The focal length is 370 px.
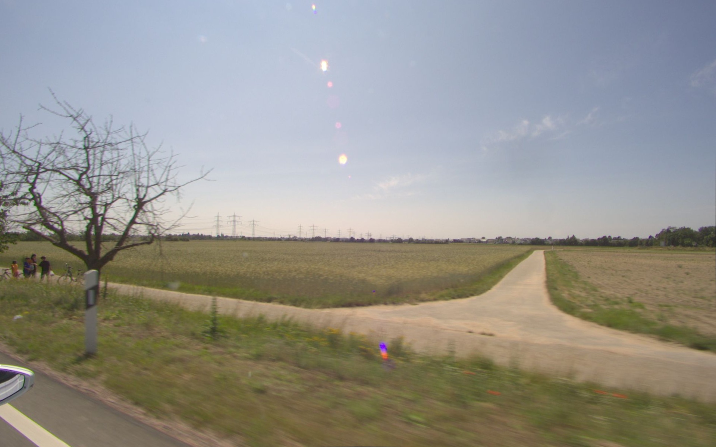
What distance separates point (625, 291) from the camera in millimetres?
18763

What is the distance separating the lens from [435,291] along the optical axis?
17494mm

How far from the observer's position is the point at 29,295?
30.0ft

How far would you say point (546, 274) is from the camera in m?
29.6

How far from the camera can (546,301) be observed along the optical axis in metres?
16.2

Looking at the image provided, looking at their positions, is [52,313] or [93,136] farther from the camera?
[93,136]

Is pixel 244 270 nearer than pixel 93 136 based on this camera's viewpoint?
No

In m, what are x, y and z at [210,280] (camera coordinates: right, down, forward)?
(-7.59, 2.49, 18.79)

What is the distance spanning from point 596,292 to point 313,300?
569 inches

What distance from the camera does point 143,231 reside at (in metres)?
11.3

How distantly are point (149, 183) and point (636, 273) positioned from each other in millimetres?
35349

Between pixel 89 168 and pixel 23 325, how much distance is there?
19.2 feet

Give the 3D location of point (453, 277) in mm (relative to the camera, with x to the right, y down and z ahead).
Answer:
(5121, 2466, 19732)

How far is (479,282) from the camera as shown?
21.6 m

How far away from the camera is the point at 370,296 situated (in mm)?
14890

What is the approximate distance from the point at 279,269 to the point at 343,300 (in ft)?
15.9

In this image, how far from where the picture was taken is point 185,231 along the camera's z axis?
11871 millimetres

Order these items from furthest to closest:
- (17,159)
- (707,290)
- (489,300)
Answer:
1. (707,290)
2. (489,300)
3. (17,159)

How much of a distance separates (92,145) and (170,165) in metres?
2.06

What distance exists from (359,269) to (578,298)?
34.6ft

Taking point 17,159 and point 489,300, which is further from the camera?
point 489,300

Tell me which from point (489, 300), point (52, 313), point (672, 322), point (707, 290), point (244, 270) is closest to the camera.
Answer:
point (52, 313)

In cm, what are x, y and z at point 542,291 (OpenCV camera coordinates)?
(979, 311, 1945)
